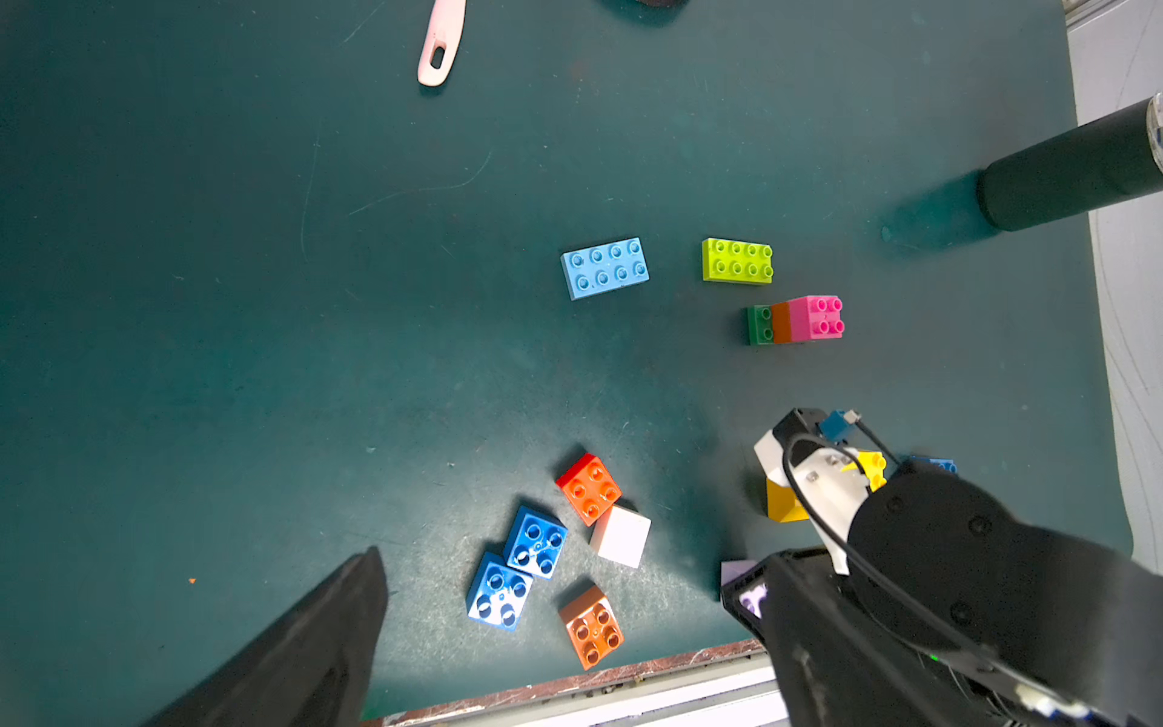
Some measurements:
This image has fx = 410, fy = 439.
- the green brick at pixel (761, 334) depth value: 33 cm
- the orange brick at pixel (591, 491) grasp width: 3 cm
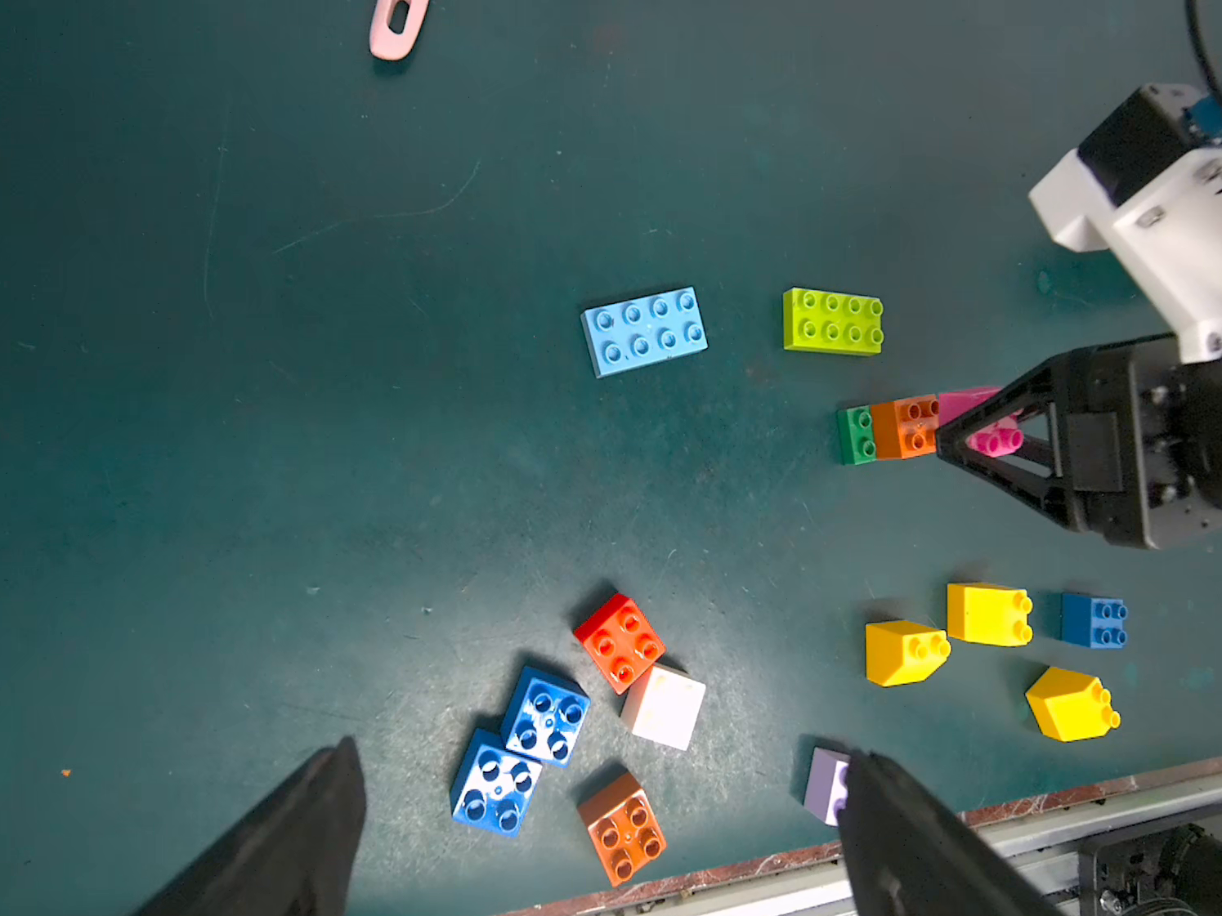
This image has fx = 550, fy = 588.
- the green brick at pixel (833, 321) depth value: 32 cm
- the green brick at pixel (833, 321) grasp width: 3 cm
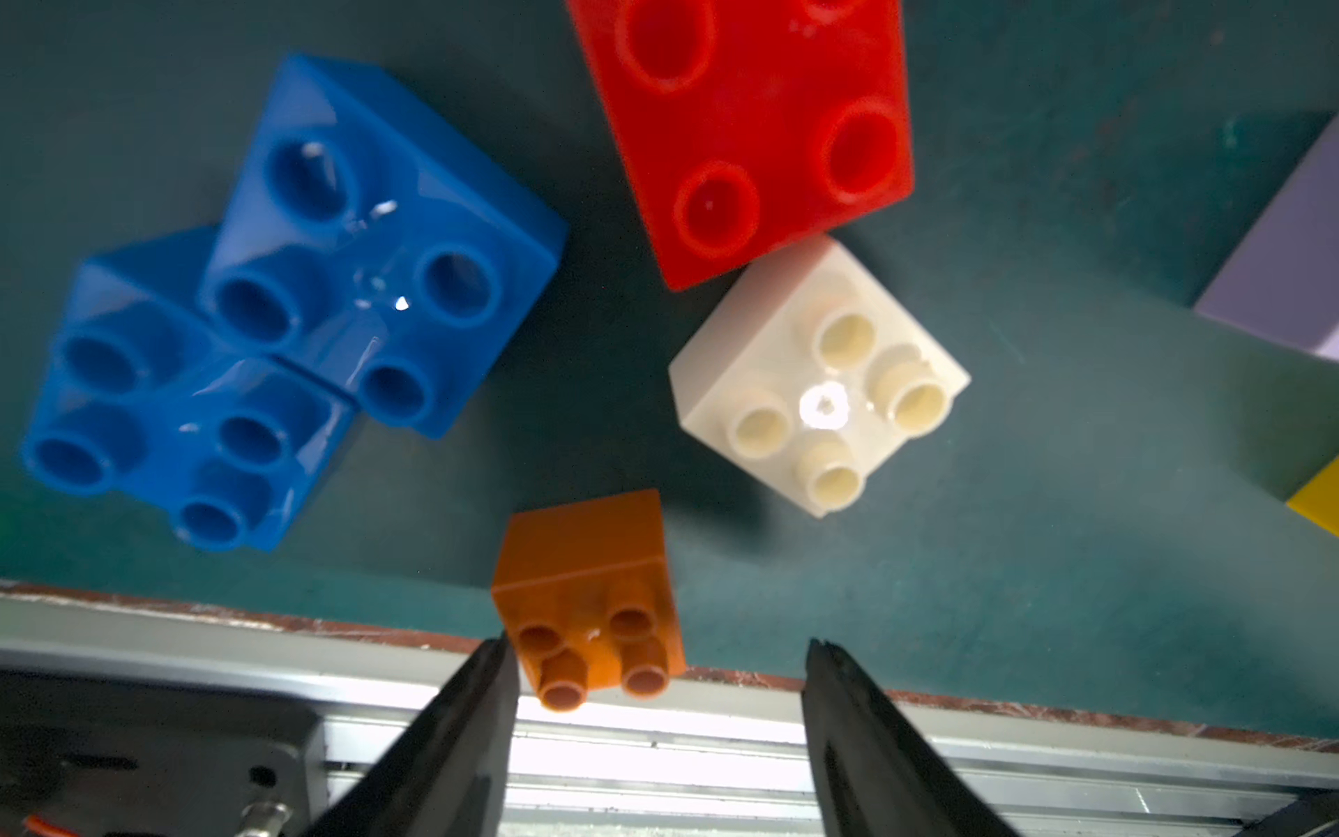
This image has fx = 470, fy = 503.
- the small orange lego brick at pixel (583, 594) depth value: 8 cm
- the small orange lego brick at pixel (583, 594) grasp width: 3 cm
